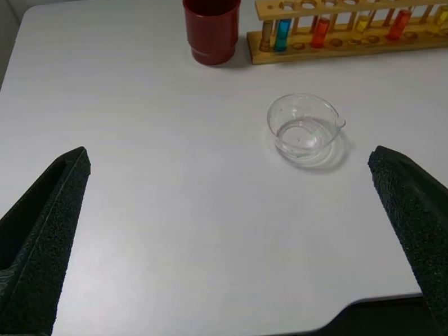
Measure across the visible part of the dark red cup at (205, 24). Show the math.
True size ≈ 7.1 cm
Opposite edges: (186, 24), (237, 24)
Size in pixels = 237 - 186 = 51 px
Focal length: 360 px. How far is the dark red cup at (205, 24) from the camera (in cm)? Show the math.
Depth = focal length * true size / size in pixels = 360 * 7.1 / 51 = 50.1 cm
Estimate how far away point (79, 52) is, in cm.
58.8
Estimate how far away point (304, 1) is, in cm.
49.4
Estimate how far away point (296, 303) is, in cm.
36.3
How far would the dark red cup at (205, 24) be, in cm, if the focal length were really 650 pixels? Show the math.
Depth = focal length * true size / size in pixels = 650 * 7.1 / 51 = 90.5 cm
